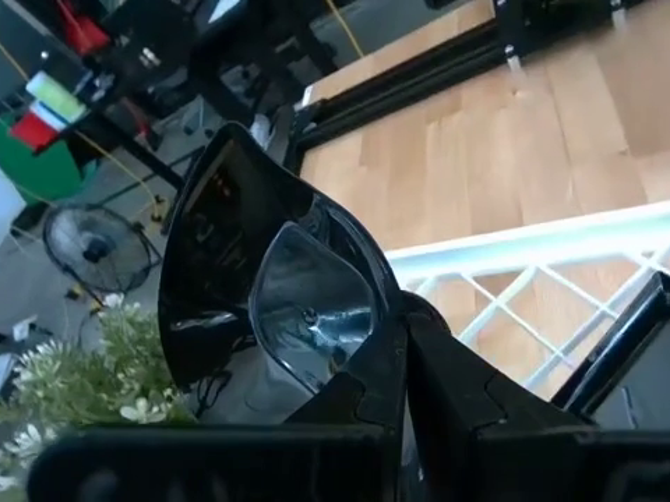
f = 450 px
If I drew a straight line from point (46, 82) to point (164, 371), how long would it be? (in inches)
102.8 inches

Tell me the depth offset from point (215, 360) to point (164, 371). (in inches)
4.6 inches

Does point (365, 70) or point (499, 375) sit farther from the camera?
Point (365, 70)

If you measured from the camera, would point (46, 82) or point (108, 149) be closer?
Point (46, 82)

i need the depth for point (201, 366)
(in inches)
5.7 inches

What is the Euclidean distance between point (215, 360) and point (499, 375)? (in inches)
3.8 inches

